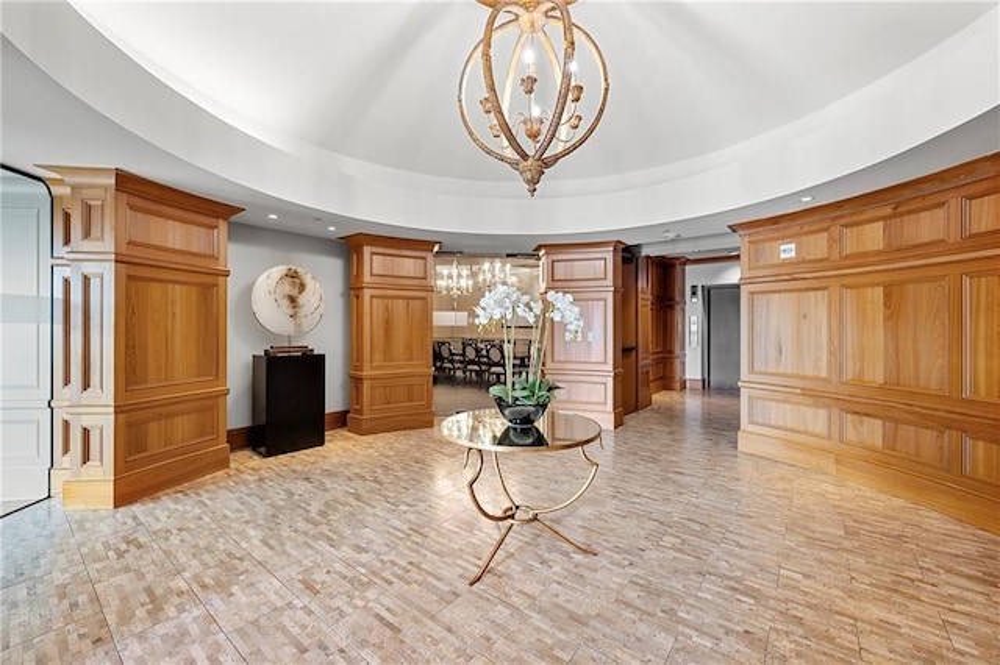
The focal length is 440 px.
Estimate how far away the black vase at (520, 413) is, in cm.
272.7
